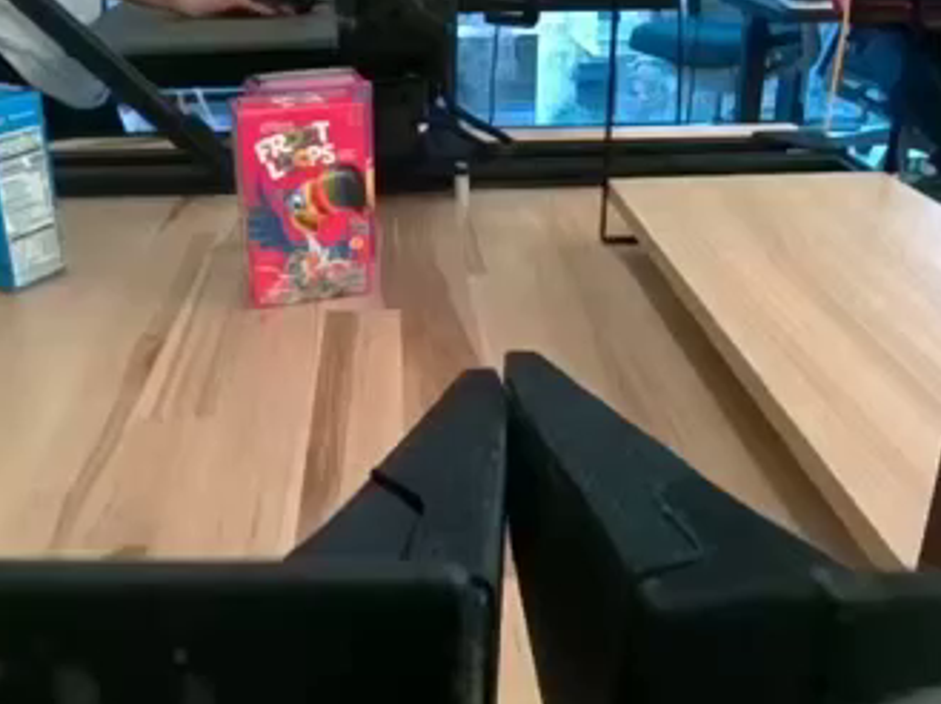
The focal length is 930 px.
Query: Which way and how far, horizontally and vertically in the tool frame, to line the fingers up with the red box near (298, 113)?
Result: left by 77 millimeters, down by 71 millimeters
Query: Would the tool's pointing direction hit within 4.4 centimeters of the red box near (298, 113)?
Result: no
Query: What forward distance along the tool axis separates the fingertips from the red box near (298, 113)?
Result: approx. 437 millimeters
